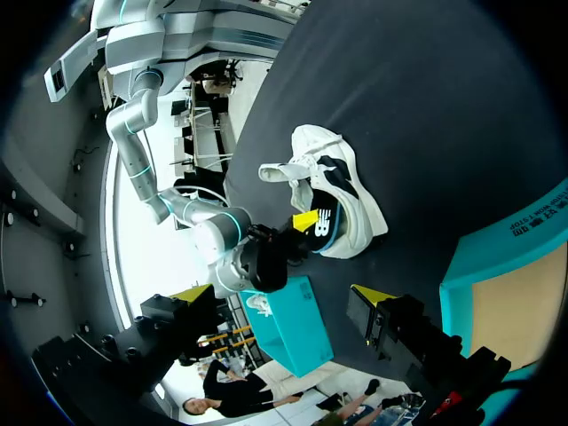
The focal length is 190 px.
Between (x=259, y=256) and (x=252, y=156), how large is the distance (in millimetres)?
520

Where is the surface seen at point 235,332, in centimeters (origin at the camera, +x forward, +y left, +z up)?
(204.8, 60.6, -148.7)

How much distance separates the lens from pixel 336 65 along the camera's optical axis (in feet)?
0.938

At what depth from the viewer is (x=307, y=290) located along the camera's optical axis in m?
0.509

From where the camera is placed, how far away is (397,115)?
0.225 meters

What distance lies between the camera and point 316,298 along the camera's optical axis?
509 millimetres

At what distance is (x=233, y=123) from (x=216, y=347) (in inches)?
148.08

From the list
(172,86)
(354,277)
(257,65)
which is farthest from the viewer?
(257,65)

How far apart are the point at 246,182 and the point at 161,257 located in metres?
2.814

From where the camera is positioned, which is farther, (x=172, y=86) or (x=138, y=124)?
(x=172, y=86)

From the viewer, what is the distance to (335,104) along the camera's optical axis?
325 mm

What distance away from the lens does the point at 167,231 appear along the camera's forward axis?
2.880 metres

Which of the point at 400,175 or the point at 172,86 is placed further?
the point at 172,86

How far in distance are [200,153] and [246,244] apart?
3905 millimetres

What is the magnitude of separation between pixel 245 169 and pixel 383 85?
0.679 metres

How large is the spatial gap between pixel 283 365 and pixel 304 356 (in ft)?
0.428

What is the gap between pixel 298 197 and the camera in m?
0.334

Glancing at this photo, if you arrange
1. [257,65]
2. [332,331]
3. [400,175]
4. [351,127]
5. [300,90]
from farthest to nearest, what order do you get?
[257,65] → [332,331] → [300,90] → [351,127] → [400,175]

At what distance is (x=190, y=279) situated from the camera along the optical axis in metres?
2.821

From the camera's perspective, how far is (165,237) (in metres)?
2.833

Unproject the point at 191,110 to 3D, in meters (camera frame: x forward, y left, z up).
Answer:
(3.268, 1.996, 2.342)

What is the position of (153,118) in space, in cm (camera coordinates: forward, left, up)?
(43.8, 41.6, 32.0)

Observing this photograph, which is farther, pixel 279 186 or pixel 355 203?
pixel 279 186
